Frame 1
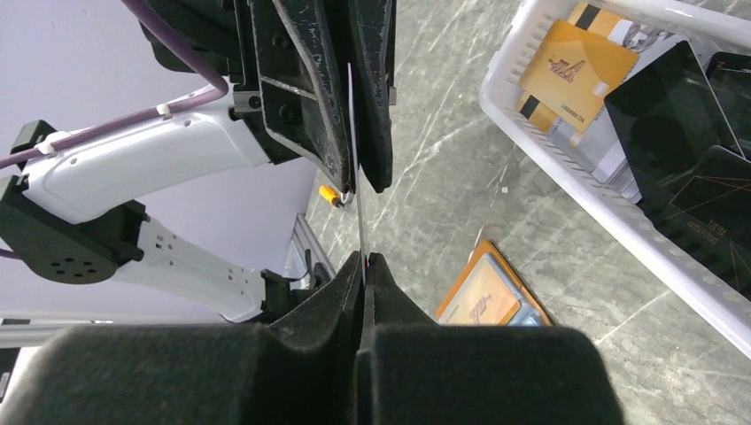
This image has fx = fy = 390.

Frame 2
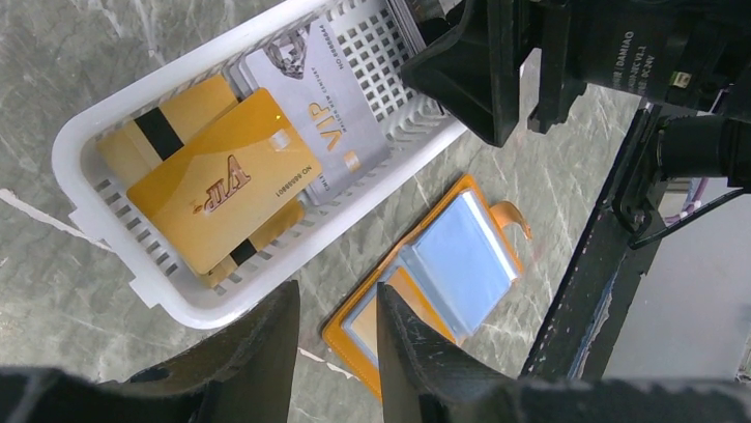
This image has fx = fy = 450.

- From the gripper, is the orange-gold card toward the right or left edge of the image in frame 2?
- Left
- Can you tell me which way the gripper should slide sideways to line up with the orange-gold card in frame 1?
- Right
